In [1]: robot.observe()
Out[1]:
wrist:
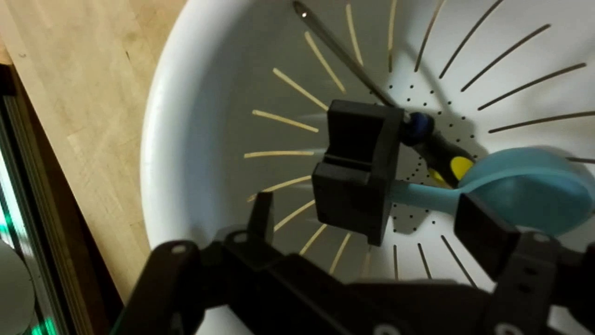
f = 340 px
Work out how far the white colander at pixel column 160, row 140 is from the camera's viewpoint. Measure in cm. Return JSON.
{"value_cm": 15.2}
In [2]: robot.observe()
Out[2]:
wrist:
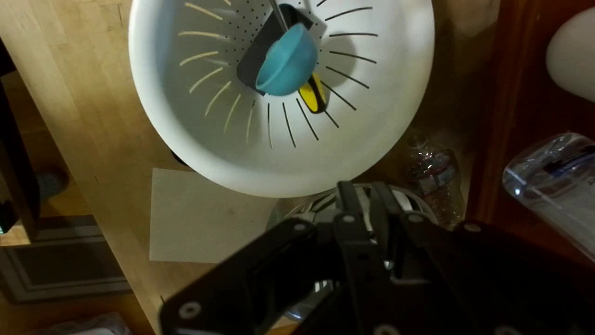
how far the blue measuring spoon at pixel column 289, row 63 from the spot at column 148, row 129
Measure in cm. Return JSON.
{"value_cm": 27.2}
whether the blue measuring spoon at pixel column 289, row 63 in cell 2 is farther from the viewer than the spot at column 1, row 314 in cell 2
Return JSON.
{"value": false}
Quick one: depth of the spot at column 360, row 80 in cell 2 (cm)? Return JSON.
{"value_cm": 40.1}
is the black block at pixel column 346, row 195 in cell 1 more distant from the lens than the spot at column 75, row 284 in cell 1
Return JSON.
{"value": false}
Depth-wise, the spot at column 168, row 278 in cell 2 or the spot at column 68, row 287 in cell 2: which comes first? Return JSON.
{"value": "spot at column 168, row 278 in cell 2"}
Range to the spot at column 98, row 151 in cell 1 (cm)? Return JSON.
{"value_cm": 33.6}
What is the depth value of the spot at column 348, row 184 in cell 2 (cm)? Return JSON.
{"value_cm": 16.2}
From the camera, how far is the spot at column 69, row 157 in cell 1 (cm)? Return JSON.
{"value_cm": 34.0}
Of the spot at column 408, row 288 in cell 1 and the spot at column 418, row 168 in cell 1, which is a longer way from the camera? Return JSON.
{"value": "spot at column 418, row 168 in cell 1"}
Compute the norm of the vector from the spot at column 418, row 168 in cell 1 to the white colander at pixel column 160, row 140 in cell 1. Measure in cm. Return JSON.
{"value_cm": 19.4}
